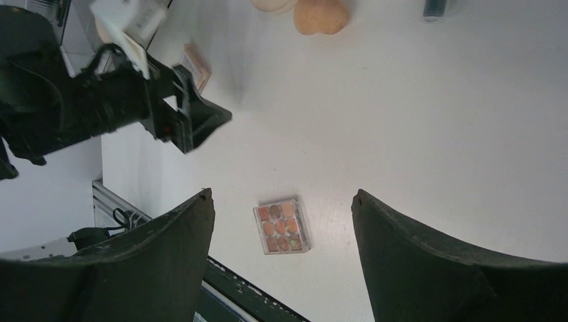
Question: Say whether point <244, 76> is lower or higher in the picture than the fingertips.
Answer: higher

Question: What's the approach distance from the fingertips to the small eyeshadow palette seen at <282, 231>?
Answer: 3.2 in

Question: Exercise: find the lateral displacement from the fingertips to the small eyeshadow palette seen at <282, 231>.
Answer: 0.1 in to the left

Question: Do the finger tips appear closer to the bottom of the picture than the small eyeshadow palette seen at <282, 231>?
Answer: no

